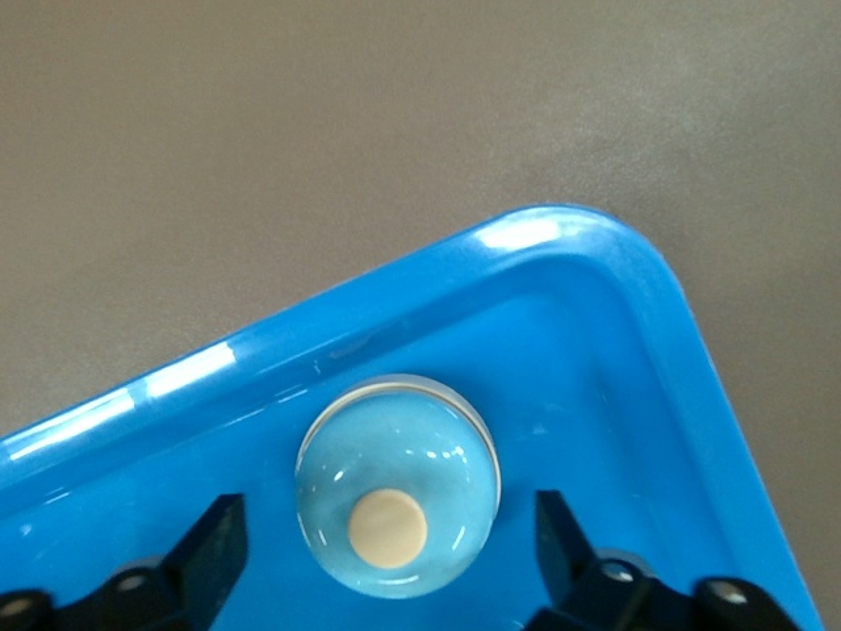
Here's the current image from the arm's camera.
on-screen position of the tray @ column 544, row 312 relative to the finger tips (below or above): above
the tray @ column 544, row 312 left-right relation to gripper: right
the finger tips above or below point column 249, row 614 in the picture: above
